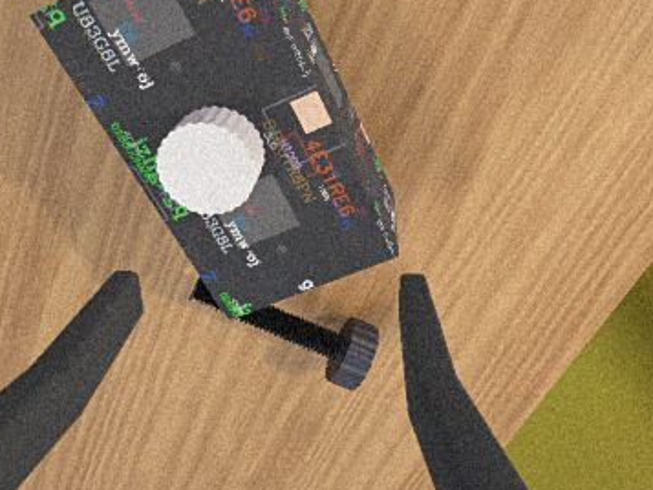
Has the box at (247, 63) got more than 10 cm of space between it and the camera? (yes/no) yes
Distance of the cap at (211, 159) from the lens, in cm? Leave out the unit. 16.6
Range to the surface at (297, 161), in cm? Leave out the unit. 18.1
